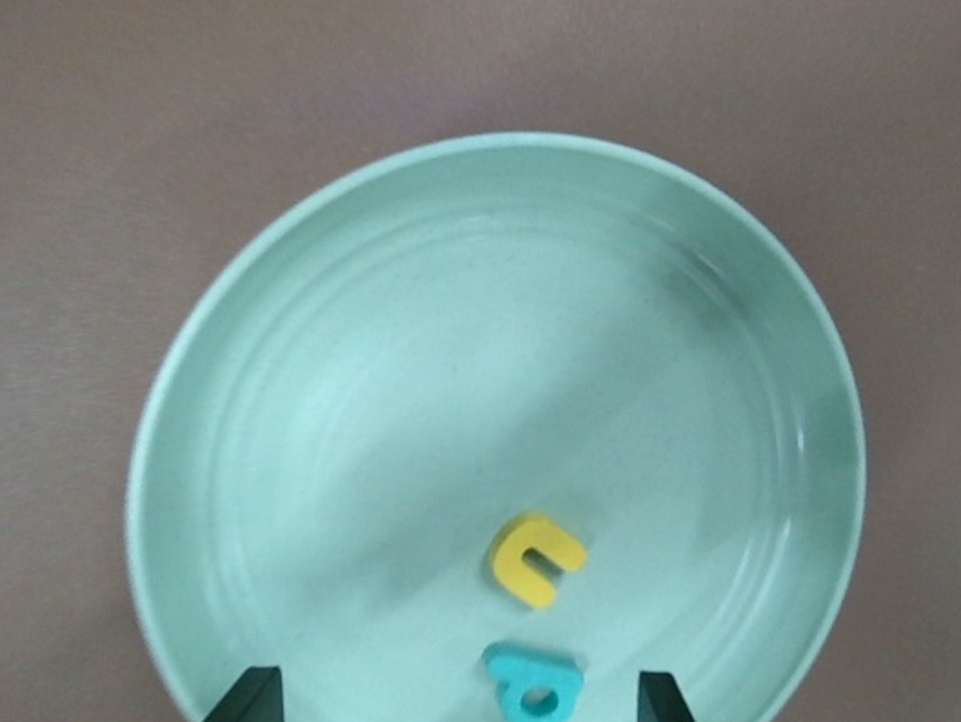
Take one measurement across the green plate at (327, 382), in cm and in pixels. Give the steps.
Physical size ~ 19.4 cm
Opposite edges: (187, 716), (801, 275)
Size in the image = sqrt((801 - 187)**2 + (716 - 275)**2) = 756 px
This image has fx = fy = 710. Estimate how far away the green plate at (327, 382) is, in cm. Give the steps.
Distance = focal length * physical size / size in the image = 710 * 19.4 / 756 = 18.2 cm
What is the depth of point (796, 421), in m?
0.210
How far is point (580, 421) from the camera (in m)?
0.206
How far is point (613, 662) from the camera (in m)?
0.224
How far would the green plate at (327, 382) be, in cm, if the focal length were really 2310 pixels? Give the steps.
Distance = focal length * physical size / size in the image = 2310 * 19.4 / 756 = 59.3 cm
